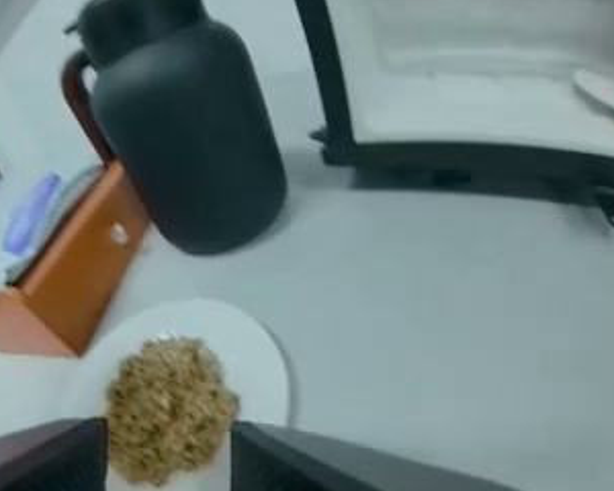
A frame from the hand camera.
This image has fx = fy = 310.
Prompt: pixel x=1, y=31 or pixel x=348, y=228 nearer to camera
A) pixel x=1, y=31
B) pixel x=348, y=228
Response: B

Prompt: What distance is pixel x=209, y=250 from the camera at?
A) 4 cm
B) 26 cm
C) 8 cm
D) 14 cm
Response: B

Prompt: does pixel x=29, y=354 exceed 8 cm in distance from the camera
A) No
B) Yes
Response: B

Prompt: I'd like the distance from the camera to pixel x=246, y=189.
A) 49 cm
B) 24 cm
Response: B

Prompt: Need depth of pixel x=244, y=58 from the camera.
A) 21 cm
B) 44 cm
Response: A

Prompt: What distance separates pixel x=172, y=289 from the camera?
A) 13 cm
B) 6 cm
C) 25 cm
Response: C

